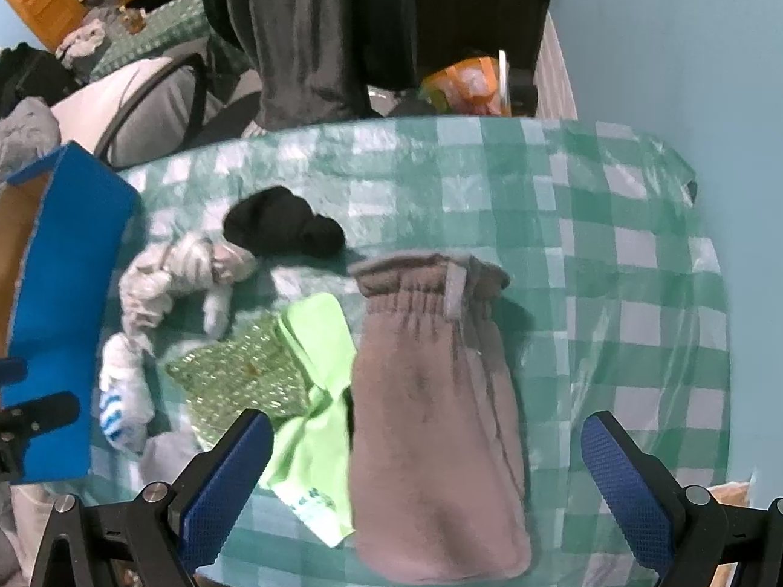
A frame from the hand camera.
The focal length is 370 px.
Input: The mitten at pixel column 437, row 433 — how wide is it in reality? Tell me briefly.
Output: Maybe 9.5 cm.
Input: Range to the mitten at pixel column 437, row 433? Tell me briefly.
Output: Looks like 19.5 cm.
